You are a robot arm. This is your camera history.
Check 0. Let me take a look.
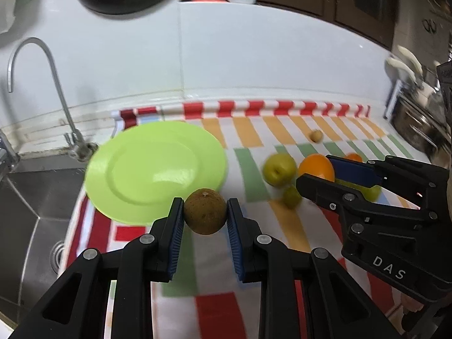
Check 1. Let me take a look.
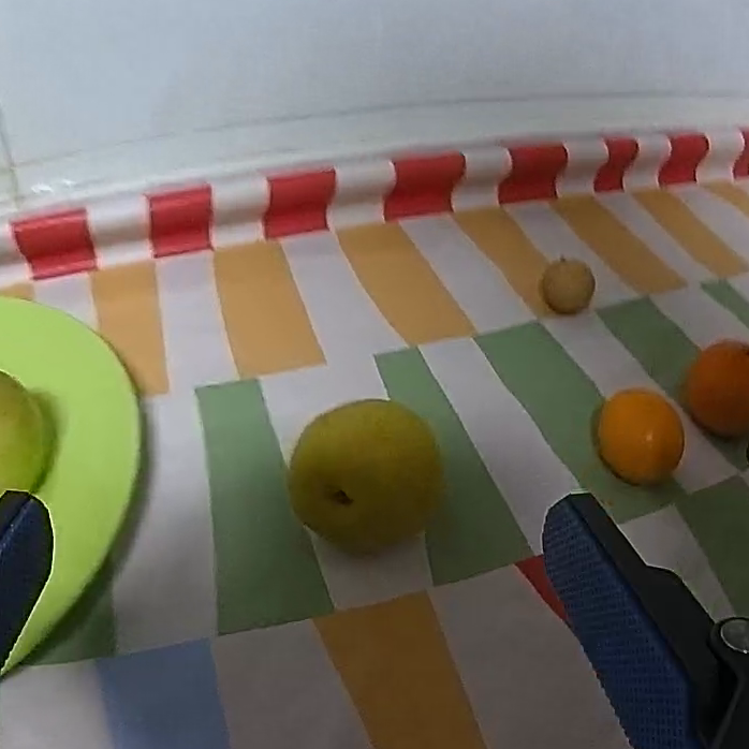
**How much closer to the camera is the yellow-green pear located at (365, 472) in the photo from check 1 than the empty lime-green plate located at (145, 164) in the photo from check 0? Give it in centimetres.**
11 centimeters

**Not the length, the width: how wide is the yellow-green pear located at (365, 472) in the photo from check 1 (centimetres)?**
5 centimeters

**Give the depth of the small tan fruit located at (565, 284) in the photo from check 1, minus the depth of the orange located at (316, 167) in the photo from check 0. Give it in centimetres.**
17 centimeters

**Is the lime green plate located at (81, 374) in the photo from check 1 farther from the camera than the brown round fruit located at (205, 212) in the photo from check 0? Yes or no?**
yes

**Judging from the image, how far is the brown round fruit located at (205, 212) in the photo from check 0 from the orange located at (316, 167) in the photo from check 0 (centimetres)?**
10 centimeters

